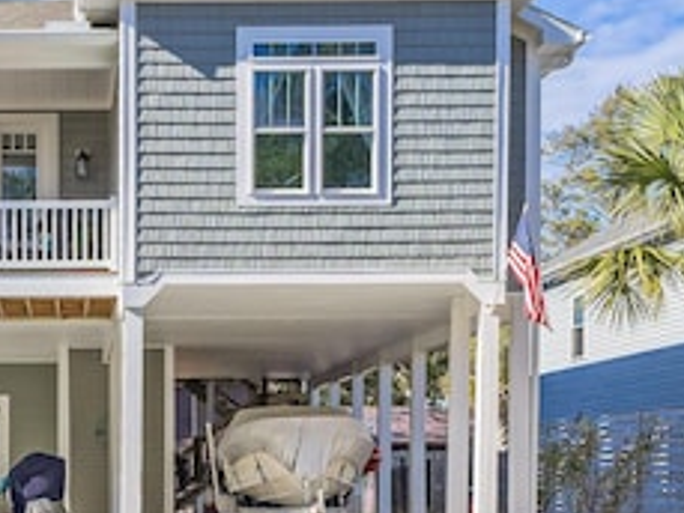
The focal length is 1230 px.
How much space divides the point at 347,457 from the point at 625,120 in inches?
215

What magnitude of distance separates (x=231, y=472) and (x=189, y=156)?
572cm

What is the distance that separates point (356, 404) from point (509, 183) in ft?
27.7

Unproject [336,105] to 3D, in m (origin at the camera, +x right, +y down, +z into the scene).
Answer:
(-0.09, -1.64, 13.51)

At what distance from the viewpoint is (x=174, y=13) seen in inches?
519

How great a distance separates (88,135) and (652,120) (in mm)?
7194

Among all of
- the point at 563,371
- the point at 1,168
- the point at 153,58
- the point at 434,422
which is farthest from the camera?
the point at 434,422

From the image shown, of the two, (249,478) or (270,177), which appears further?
(249,478)

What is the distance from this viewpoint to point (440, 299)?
14.7 meters

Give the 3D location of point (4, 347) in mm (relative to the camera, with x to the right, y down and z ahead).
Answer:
(-5109, 1383, 18116)

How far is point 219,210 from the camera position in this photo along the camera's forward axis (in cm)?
1328

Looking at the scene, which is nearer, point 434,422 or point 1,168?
point 1,168

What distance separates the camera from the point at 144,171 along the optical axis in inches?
515

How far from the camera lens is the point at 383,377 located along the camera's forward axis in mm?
19977

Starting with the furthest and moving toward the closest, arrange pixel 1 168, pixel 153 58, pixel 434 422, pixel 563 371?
pixel 434 422 > pixel 563 371 > pixel 1 168 > pixel 153 58

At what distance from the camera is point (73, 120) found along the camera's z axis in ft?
52.9

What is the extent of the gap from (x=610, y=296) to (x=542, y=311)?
0.72 m

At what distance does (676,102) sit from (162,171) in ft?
17.1

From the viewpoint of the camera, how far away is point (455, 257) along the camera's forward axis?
1369cm

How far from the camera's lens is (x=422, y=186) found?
13.6m

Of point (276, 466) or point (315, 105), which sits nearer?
point (315, 105)

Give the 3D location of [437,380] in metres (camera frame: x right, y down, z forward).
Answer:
(2.89, 3.89, 39.57)

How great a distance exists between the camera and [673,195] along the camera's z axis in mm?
12841
